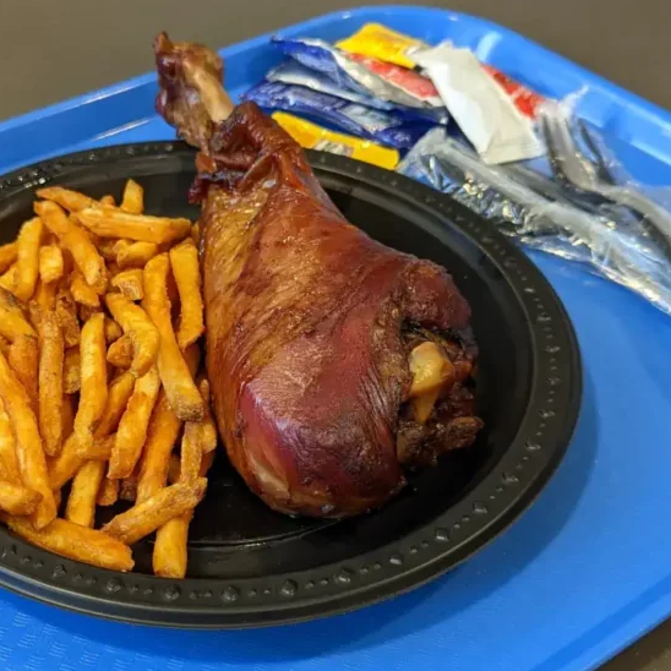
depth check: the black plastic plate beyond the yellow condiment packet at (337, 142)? No.
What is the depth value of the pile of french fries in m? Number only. 0.416
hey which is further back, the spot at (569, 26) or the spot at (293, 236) spot at (569, 26)
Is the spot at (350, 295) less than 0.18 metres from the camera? No.
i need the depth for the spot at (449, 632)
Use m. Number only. 0.385
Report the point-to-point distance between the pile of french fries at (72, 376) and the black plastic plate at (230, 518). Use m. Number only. 0.074
